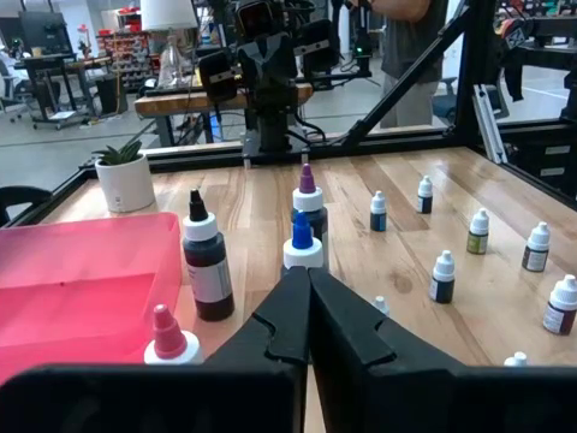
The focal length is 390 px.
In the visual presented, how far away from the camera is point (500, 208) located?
0.51 m

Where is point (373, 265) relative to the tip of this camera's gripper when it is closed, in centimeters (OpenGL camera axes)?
(8.1, -3.1, -29.9)

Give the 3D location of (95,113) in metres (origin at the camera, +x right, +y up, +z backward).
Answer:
(-2.027, 1.077, -4.013)

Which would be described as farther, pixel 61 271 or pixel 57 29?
pixel 57 29

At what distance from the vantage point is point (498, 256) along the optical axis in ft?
1.34

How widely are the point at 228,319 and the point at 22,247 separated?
0.819 feet

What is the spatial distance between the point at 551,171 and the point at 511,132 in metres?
0.12

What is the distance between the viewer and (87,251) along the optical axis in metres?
0.42

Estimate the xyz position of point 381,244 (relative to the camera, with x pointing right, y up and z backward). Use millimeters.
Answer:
(105, -32, -446)

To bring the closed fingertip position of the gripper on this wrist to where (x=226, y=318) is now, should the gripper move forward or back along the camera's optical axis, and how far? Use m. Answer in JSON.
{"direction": "forward", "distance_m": 0.241}

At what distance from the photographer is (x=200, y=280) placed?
1.086ft

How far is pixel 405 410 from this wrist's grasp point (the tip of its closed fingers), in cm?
6.4

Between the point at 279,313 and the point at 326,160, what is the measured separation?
67.5 centimetres

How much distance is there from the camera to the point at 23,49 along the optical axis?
378.7 centimetres

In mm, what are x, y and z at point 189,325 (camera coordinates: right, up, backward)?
(-89, -98, -345)

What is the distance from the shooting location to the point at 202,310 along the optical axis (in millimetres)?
344

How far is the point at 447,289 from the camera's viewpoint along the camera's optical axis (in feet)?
1.13

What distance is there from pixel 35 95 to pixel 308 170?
14.987 ft

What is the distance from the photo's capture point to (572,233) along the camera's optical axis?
1.443 ft

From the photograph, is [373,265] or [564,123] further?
[564,123]

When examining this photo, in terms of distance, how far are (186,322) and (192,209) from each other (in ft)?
0.35

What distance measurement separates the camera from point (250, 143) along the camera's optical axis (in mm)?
768

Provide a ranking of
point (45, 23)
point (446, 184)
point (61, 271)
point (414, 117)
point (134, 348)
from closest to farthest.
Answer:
point (134, 348) < point (61, 271) < point (446, 184) < point (414, 117) < point (45, 23)

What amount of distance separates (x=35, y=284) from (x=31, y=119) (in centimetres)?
458.8

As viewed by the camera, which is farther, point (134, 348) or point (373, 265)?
point (373, 265)

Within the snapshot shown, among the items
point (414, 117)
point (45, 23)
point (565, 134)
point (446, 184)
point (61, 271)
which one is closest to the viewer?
point (61, 271)

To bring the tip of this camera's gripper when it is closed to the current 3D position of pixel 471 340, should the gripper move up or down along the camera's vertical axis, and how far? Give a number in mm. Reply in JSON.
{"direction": "down", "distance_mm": 77}
